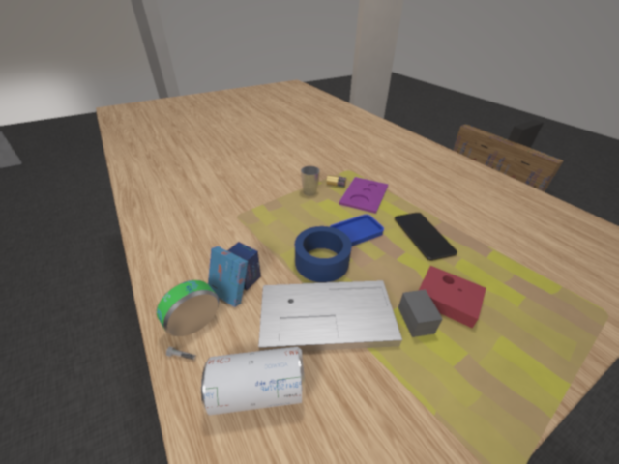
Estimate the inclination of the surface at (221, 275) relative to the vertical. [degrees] ~21 deg.
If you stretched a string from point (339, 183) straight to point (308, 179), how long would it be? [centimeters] ~10 centimeters.
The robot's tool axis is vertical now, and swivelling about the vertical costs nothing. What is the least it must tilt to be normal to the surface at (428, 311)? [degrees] ~0 deg.
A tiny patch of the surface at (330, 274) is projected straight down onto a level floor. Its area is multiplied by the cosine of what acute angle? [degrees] ~90 deg.
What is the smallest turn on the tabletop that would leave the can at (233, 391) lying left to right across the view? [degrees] ~7 deg.
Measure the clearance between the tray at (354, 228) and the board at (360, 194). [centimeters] ~3 centimeters.
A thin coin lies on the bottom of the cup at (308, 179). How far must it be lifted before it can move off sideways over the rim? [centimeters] ~6 centimeters.
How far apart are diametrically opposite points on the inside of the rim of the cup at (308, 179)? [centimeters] ~5 centimeters.
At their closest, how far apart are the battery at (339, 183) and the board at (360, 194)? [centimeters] ~1 centimeter.
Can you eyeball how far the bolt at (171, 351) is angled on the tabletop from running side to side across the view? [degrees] ~14 deg.
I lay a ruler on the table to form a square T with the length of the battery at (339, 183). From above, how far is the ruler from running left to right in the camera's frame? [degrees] ~74 deg.
